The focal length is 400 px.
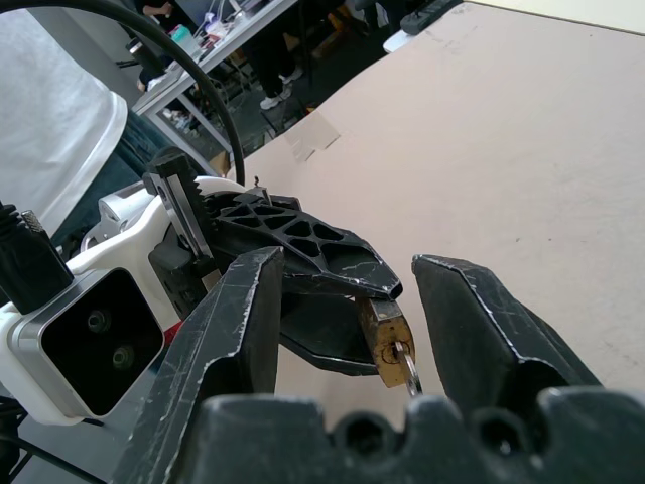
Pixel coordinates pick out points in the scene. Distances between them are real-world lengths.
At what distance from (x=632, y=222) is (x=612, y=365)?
0.266 feet

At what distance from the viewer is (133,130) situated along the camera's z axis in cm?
54.5

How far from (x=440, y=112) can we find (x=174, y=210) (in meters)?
0.313

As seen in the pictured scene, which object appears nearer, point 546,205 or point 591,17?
point 546,205

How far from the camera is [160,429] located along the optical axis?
62mm

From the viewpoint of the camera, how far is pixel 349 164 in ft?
1.327

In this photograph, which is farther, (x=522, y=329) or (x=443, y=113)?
(x=443, y=113)

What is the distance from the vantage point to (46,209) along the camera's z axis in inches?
17.80

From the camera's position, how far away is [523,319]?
68 millimetres

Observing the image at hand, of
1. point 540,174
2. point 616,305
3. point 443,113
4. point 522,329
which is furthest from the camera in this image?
point 443,113

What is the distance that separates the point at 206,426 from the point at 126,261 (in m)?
0.117

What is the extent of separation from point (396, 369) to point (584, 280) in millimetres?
154

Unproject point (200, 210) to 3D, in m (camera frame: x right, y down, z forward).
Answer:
(-0.040, -0.011, 0.135)

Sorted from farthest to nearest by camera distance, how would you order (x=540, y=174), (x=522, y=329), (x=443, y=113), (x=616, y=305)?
(x=443, y=113), (x=540, y=174), (x=616, y=305), (x=522, y=329)

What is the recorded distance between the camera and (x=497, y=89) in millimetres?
346

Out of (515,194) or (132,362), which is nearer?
(132,362)

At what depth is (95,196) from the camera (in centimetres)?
49.0

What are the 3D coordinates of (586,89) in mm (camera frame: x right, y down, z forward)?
(197, -112, 287)

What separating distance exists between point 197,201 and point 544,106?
0.936ft

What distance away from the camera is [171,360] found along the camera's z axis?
6.4 centimetres

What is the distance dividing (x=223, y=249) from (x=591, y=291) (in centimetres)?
17.9

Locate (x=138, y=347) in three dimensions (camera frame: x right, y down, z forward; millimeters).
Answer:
(-63, 37, 140)

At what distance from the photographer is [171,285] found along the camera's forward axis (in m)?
0.150
